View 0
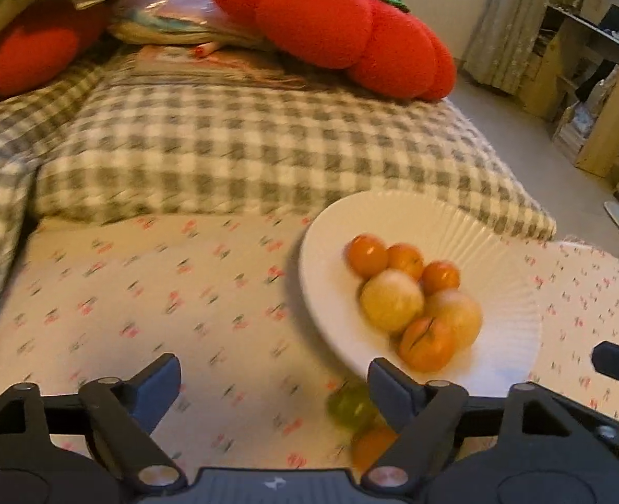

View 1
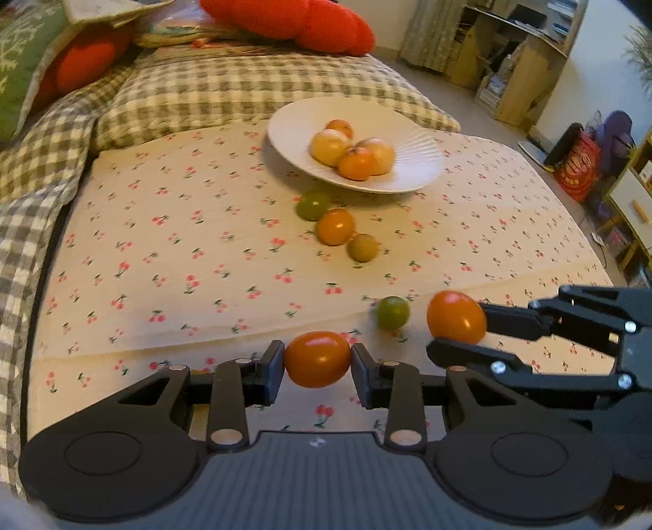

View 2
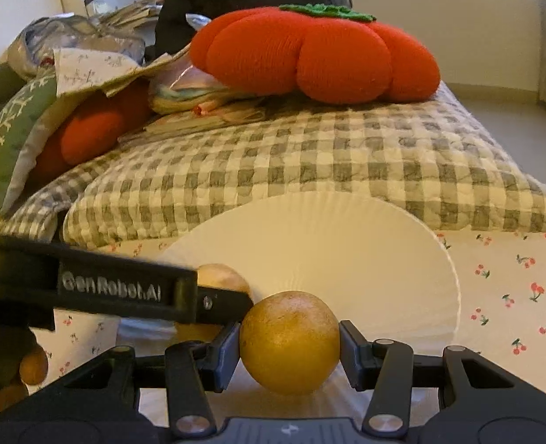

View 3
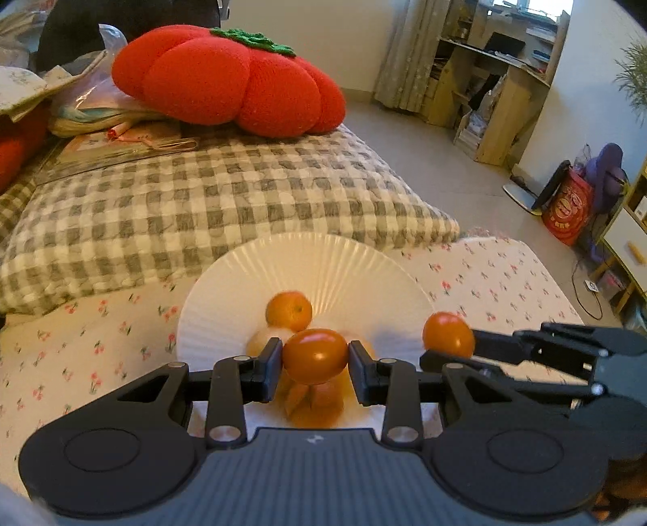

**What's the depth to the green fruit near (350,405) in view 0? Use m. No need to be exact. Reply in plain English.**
Roughly 0.24 meters from the viewpoint.

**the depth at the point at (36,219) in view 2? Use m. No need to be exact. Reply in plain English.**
Around 0.36 meters.

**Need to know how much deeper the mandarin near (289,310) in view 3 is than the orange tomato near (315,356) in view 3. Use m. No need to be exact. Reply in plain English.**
0.10 meters more distance.

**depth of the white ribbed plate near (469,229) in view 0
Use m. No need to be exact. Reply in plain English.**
It's roughly 0.35 meters from the lens.

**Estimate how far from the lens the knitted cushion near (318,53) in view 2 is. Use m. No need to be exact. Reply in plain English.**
The depth is 0.33 meters.

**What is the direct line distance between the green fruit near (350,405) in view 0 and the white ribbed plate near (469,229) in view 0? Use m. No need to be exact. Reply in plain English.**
The distance is about 0.21 meters.

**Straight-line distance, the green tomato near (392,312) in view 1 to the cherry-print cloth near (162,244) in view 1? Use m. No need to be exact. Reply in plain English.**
Straight line: 0.22 meters.

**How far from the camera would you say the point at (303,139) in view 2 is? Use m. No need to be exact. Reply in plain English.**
Close to 0.32 meters.

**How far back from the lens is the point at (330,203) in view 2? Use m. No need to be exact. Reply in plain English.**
About 0.25 meters.

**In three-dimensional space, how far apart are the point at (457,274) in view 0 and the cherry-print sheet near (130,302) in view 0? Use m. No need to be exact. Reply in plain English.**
Just about 0.26 meters.

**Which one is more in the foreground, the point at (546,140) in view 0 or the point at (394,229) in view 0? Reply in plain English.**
The point at (394,229) in view 0 sits closer.

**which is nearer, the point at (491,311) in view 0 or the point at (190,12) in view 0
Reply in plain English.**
The point at (491,311) in view 0.

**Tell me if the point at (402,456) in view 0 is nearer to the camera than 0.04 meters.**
no

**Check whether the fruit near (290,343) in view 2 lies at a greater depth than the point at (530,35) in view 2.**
no

